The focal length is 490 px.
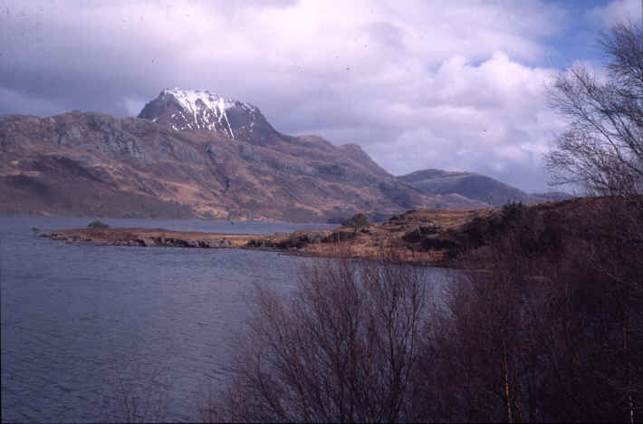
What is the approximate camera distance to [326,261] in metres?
18.0

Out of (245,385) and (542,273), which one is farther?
(542,273)

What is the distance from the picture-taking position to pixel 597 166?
12.1m

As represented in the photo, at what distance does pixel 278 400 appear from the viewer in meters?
14.3

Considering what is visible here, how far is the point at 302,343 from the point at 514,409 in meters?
6.84

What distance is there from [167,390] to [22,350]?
25.9 ft

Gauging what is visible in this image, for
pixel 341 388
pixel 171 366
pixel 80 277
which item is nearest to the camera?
pixel 341 388

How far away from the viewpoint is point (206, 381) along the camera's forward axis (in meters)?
21.4

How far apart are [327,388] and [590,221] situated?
10008 millimetres

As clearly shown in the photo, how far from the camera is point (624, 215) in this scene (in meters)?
12.6

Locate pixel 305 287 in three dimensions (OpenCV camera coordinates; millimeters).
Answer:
(-525, 2507, 16234)

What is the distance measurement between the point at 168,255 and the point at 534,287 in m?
67.8

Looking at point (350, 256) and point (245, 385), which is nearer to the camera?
point (245, 385)

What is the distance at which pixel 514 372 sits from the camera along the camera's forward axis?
618 inches

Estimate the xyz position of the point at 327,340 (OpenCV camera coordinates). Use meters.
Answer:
(0.17, 3.77, 14.41)

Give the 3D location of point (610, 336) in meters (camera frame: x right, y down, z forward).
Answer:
(10.99, 4.73, 18.59)

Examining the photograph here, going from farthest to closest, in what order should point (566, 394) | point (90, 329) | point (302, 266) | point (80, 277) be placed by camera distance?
1. point (80, 277)
2. point (90, 329)
3. point (302, 266)
4. point (566, 394)

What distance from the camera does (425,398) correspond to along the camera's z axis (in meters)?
15.2

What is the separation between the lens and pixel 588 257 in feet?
59.5

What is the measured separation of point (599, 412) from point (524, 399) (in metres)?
2.30

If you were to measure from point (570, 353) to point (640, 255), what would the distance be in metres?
3.90

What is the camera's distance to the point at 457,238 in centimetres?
7606

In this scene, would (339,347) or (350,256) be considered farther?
(350,256)
